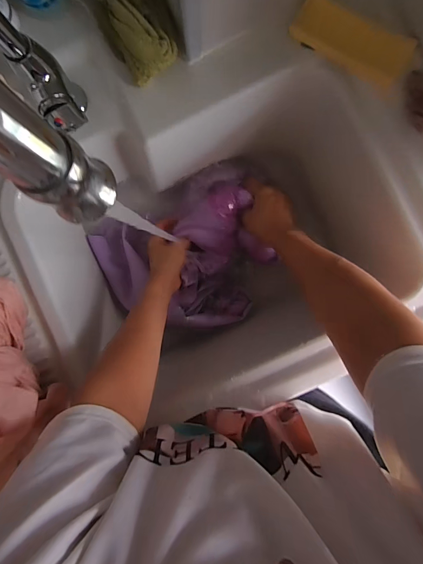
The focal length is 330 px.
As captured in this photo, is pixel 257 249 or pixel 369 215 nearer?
pixel 369 215

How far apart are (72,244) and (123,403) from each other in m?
0.29

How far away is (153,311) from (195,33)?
1.058 ft

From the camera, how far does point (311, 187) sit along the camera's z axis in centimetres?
56.2

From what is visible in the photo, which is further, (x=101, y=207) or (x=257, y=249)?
(x=257, y=249)

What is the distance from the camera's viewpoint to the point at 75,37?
14.62 inches

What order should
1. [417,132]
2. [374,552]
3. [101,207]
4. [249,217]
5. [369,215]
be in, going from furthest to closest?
[249,217]
[369,215]
[417,132]
[374,552]
[101,207]

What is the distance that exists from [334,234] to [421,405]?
0.37 metres

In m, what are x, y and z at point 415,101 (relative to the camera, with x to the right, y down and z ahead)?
(0.226, -0.203, 0.374)

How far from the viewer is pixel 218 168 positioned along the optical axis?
20.94 inches

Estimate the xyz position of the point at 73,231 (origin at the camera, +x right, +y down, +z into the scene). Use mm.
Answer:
(-236, -88, 538)

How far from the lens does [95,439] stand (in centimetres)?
28.4

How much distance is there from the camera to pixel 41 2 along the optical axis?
1.097ft

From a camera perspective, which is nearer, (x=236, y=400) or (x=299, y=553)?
(x=299, y=553)

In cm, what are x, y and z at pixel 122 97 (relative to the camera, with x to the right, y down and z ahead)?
(-11.0, -22.9, 38.1)

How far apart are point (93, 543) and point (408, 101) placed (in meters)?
0.49

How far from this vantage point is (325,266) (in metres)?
0.39

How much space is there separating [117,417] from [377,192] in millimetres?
404

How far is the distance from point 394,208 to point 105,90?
1.282 feet

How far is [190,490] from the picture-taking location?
24.4 centimetres

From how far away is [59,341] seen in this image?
1.391 feet

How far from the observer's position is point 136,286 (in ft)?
1.82

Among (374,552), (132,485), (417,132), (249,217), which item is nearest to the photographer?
(374,552)
